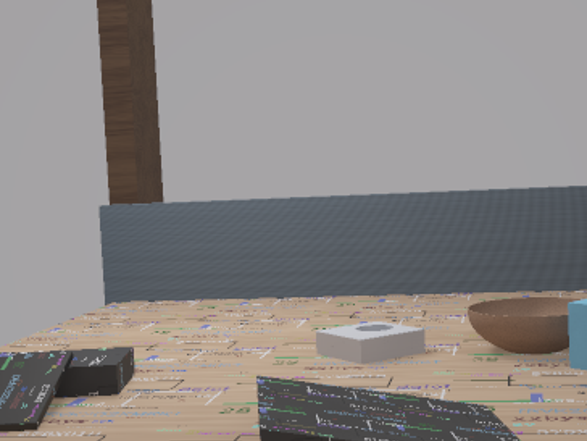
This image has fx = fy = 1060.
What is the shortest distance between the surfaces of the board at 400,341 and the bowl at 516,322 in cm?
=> 3.6 cm
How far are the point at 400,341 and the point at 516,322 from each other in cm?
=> 9.4 cm
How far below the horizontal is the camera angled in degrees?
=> 3 degrees
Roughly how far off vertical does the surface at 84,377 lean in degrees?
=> 0 degrees
